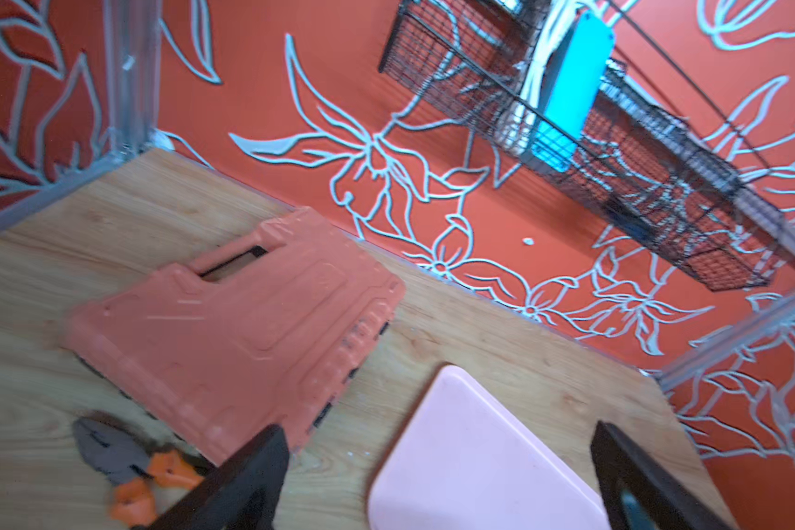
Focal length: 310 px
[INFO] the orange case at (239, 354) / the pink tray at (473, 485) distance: 284 mm
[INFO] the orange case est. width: 194 mm
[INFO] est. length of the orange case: 274 mm
